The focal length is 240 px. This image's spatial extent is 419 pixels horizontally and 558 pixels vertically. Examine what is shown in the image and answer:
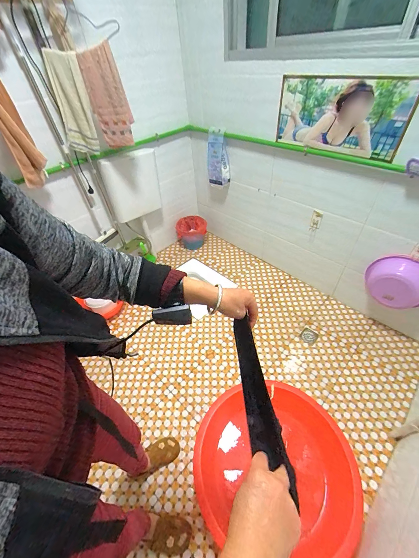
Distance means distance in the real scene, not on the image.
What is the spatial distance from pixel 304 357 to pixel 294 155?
1123 mm

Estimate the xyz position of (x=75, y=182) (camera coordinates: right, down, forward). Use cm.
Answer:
(-79.1, -57.1, 139.6)

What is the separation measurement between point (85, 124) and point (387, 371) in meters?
2.03

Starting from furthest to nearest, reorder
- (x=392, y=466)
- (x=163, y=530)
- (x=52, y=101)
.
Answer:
(x=52, y=101), (x=392, y=466), (x=163, y=530)

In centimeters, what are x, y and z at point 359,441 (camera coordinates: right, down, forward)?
(67.2, 73.0, 106.4)

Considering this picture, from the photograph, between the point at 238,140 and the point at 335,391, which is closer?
the point at 335,391

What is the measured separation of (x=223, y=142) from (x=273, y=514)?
1769 mm

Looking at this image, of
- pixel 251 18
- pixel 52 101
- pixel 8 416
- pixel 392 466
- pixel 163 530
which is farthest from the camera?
pixel 251 18

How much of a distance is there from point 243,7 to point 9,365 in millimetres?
1799

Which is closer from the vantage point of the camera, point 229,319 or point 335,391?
point 335,391

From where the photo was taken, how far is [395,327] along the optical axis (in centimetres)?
141.6

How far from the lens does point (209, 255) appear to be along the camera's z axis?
2.02 meters

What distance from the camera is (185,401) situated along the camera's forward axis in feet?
4.02

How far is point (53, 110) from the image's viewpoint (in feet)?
3.77

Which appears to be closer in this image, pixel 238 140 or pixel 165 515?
pixel 165 515

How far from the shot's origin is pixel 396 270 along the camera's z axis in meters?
1.19

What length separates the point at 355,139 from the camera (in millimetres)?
1052

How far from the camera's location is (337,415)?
3.748 feet

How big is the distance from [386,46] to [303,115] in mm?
388

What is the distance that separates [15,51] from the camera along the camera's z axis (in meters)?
1.00

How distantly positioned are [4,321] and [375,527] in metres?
1.32

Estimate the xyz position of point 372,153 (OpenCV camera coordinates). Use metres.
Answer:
(0.713, -0.552, 1.041)

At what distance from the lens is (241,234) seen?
1975 mm
